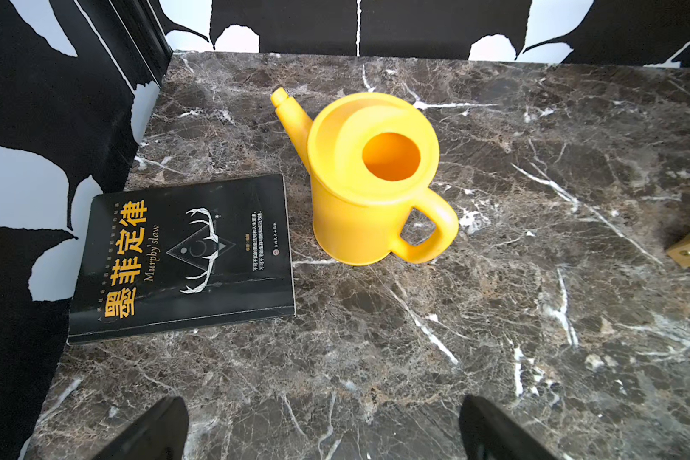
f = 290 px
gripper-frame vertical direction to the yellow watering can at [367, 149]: up
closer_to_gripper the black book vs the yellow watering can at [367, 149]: the yellow watering can
